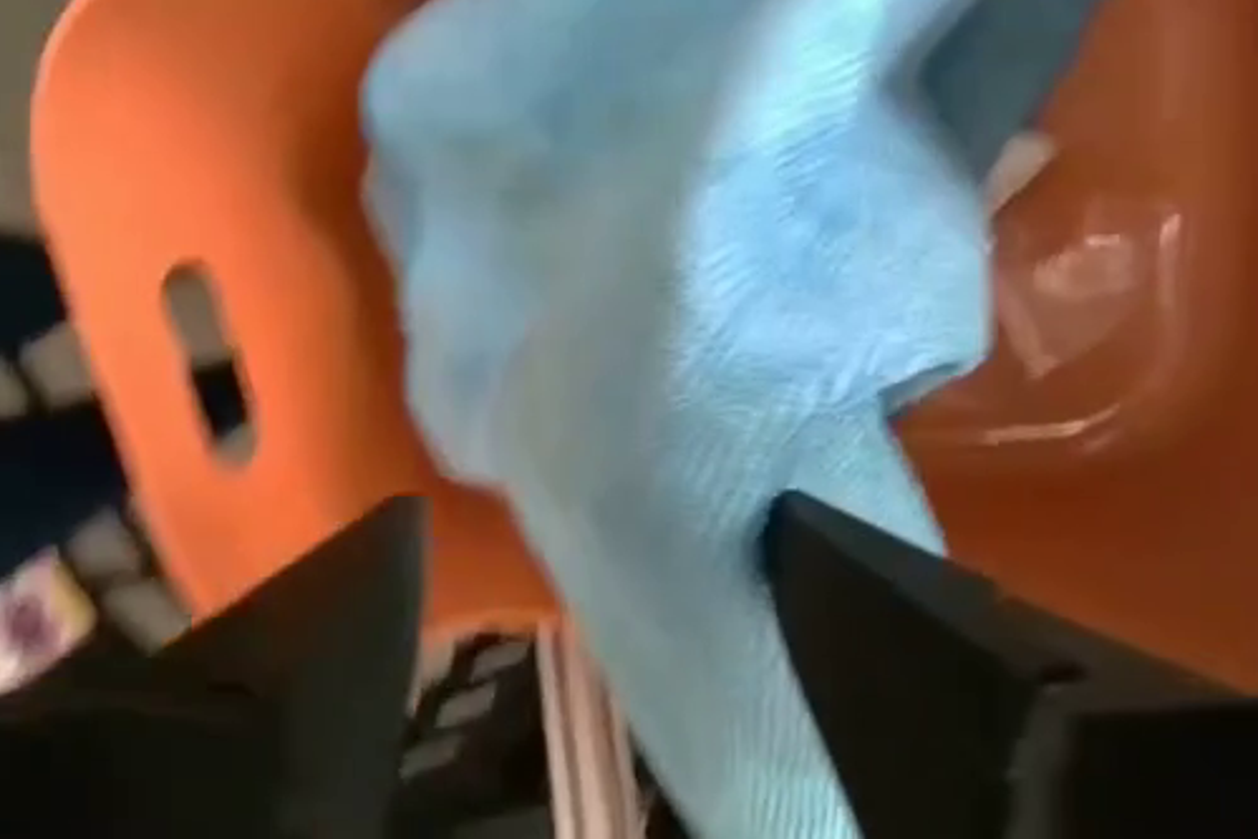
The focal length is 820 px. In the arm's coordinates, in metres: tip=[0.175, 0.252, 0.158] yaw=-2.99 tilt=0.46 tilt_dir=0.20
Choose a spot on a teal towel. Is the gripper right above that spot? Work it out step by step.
Teal towel: pixel (692, 263)
Going straight down, the gripper lands at: (614, 516)
Gap right in the image ≈ 0.005 m
Gap up in the image ≈ 0.034 m
Image right, in the arm's axes = (cos(yaw), sin(yaw)) = (cos(-2.99), sin(-2.99)) = (-0.989, -0.151)
Image up, in the arm's axes = (-sin(yaw), cos(yaw)) = (0.151, -0.989)
Move = gap right × image right + gap up × image up = 0.005 × (-0.989, -0.151) + 0.034 × (0.151, -0.989) = (0.000, -0.034) m
New position = tip + move = (0.175, 0.252) + (0.000, -0.034) = (0.175, 0.218) m
Distance to move = √(0.000² + (-0.034)²) = 0.034 m
Lined up (within 0.02 m)? 0.034 ≥ 0.02, so no
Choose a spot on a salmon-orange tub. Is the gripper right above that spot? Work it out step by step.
Salmon-orange tub: pixel (139, 162)
Going straight down, the gripper lands at: (614, 516)
Gap right in the image ≈ -0.143 m
Gap up in the image ≈ 0.035 m
Image right, in the arm's axes = (cos(yaw), sin(yaw)) = (cos(-2.99), sin(-2.99)) = (-0.989, -0.151)
Image up, in the arm's axes = (-sin(yaw), cos(yaw)) = (0.151, -0.989)
Move = gap right × image right + gap up × image up = -0.143 × (-0.989, -0.151) + 0.035 × (0.151, -0.989) = (0.147, -0.013) m
New position = tip + move = (0.175, 0.252) + (0.147, -0.013) = (0.322, 0.239) m
Distance to move = √(0.147² + (-0.013)²) = 0.148 m
Lined up (within 0.02 m)? 0.148 ≥ 0.02, so no
